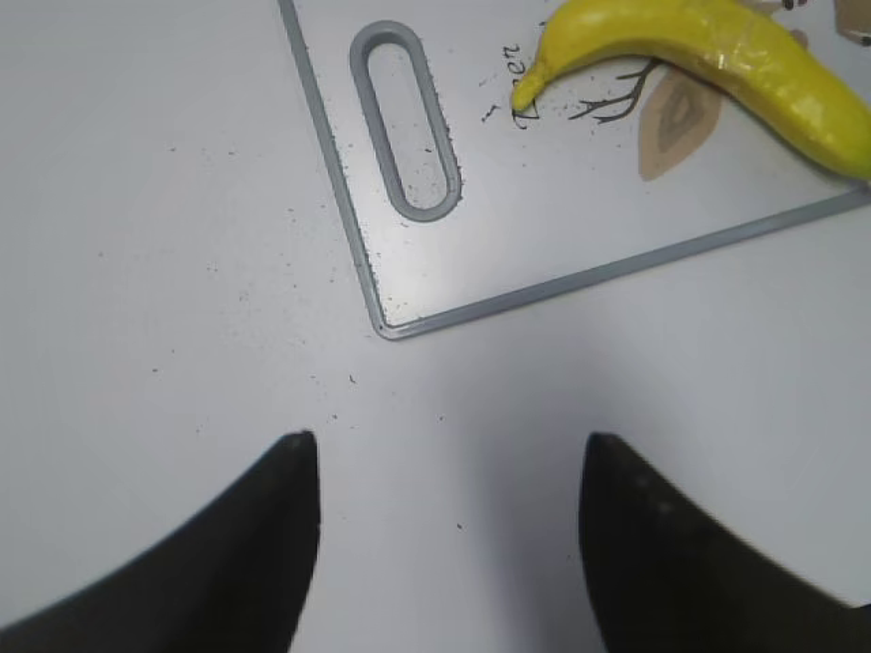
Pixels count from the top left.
What distance along the pointing axis separates the jaws from the plastic banana seen at (727, 44) (cm)? Answer: 24.0
Q: lateral offset of the plastic banana seen at (727, 44) from the end effector's fingertips. Measure in cm. Answer: right 13.2
Report the plastic banana seen at (727, 44)'s offset above or below the gripper's aim line in the gripper's frame. Measure in cm. Answer: up 7.7
